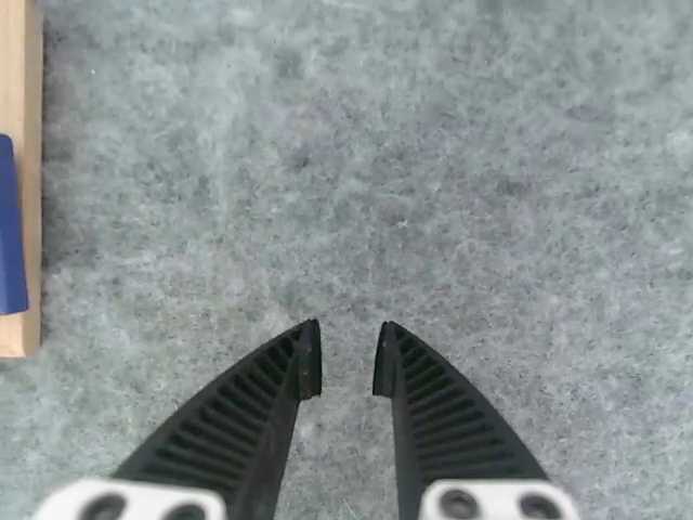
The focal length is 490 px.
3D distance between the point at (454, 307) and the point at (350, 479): 6.4 centimetres.
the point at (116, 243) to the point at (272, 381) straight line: 7.5 centimetres.
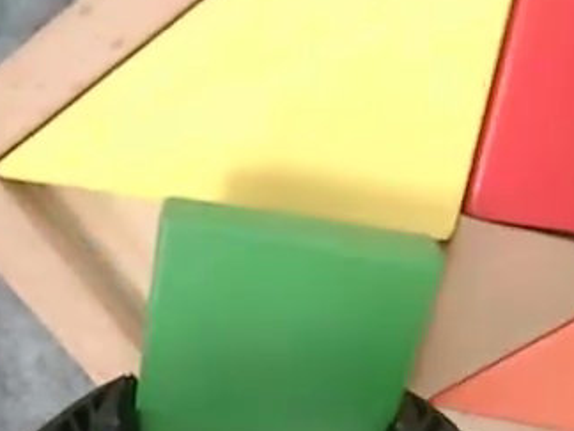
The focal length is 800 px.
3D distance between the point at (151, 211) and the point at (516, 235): 5.8 centimetres.
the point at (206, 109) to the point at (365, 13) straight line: 2.7 centimetres.
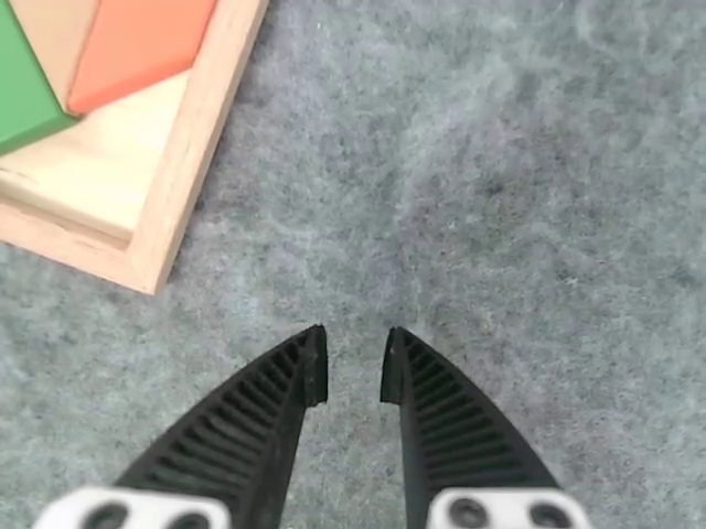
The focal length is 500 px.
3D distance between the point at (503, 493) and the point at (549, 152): 9.8 centimetres.
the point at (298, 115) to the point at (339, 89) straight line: 1.3 centimetres.
